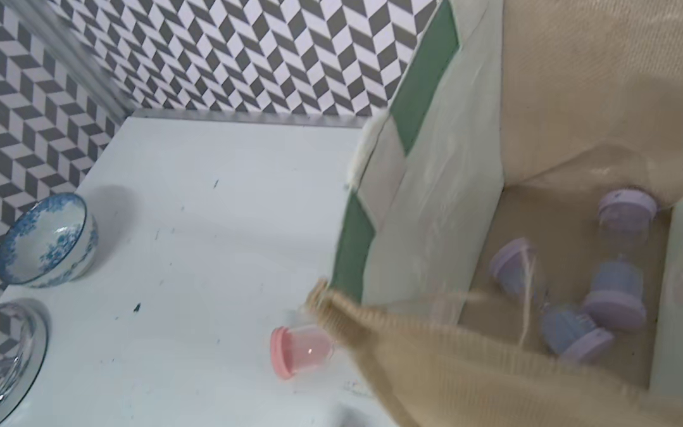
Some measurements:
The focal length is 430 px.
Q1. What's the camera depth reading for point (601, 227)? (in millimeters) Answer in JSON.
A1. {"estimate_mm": 360}

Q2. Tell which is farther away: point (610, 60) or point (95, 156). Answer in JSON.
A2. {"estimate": "point (95, 156)"}

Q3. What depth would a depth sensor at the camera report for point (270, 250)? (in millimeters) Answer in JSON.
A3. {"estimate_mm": 454}

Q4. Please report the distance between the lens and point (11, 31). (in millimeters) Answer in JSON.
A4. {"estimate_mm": 552}

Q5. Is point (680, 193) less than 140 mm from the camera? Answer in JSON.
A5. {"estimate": false}

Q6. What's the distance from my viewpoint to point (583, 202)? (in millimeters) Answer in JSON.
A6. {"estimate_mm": 372}

